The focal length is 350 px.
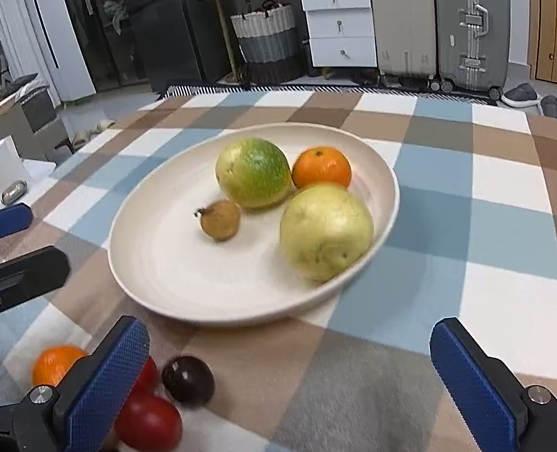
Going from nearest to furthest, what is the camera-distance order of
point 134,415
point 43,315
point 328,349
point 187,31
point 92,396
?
point 92,396 < point 134,415 < point 328,349 < point 43,315 < point 187,31

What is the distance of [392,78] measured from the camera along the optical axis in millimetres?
1534

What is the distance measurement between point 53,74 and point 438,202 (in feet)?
12.390

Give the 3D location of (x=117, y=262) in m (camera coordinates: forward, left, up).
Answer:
(0.200, 0.102, -0.023)

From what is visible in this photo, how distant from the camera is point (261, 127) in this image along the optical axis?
0.965 ft

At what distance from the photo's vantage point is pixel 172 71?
2.085 metres

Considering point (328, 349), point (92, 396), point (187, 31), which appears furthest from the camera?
point (187, 31)

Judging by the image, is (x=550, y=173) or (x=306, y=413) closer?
(x=306, y=413)

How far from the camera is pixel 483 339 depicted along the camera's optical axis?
143 mm

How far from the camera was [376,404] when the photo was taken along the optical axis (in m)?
0.134

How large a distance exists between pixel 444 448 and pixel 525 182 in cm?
21.2

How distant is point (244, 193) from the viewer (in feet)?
0.728

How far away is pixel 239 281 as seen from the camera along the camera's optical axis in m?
0.200

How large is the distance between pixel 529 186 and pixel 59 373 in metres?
0.330

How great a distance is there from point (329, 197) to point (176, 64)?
2.252 m

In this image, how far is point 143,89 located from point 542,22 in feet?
9.300

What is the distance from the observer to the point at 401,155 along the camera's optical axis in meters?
0.274

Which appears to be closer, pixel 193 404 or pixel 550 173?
pixel 193 404

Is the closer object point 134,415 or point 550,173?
point 134,415

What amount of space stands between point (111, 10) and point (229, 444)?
9.303 feet

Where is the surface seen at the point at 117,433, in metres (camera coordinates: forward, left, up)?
(0.121, 0.073, -0.092)

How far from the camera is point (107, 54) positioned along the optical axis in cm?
233.8

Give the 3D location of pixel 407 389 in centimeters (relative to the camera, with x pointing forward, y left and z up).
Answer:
(13.6, -5.8, -7.4)
